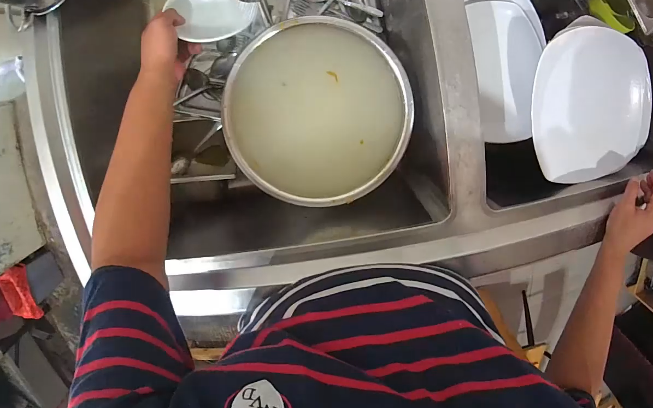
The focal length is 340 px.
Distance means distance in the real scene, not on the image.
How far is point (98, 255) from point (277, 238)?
32.5 cm

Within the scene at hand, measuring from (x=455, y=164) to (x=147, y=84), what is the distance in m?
0.385

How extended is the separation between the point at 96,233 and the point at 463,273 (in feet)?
1.472

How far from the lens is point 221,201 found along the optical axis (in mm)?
614

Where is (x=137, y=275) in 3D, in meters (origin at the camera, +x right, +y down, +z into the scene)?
(-0.201, 0.079, 0.314)

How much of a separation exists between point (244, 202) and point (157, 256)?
26.4cm

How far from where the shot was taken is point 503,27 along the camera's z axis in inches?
16.18

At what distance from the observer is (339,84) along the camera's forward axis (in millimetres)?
447

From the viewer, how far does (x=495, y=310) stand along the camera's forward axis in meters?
1.313

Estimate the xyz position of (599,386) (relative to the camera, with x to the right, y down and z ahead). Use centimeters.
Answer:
(38.0, 26.7, 30.1)

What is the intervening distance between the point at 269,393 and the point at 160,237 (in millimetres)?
243

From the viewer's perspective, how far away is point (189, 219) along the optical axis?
636 millimetres

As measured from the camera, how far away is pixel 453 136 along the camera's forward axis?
0.368m

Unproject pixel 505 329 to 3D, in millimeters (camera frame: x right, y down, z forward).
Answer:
(713, 514, 1149)

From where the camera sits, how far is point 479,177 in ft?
1.263

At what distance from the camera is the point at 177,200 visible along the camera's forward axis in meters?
0.632

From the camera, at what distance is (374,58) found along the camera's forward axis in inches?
16.77
